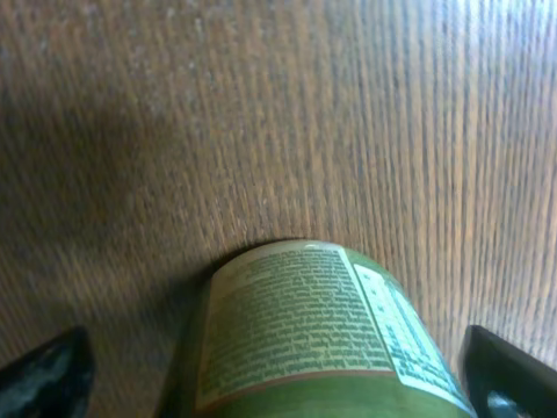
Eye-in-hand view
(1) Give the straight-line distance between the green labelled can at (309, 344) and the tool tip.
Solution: 4cm
